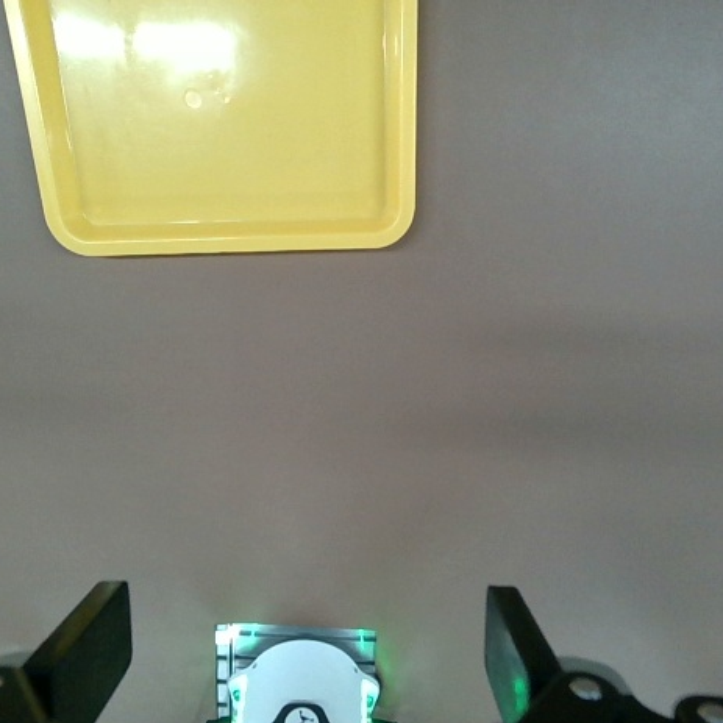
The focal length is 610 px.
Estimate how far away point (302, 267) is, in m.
0.588
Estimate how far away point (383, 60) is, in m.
0.529
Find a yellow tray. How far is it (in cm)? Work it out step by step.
Location: (227, 117)
Endpoints: (28, 128), (416, 128)
Apparent span = 416 - 28 = 388 px
Actual span ≈ 33.5 cm
Distance = focal length · actual span / apparent span = 610 · 33.5 / 388 = 52.7 cm
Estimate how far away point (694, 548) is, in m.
0.709
